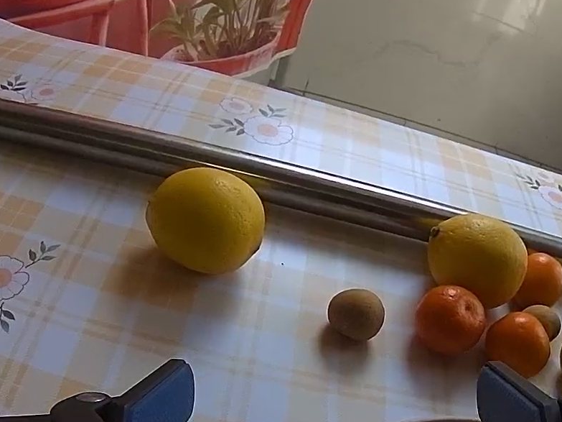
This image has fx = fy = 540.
### Edge to edge, how wide is the lemon? Use a full sentence.
The estimated width of the lemon is 2.4 inches.

### The small brown fruit: how wide? Use a full sentence.
A gripper closing on the small brown fruit needs an opening of about 1.2 inches.

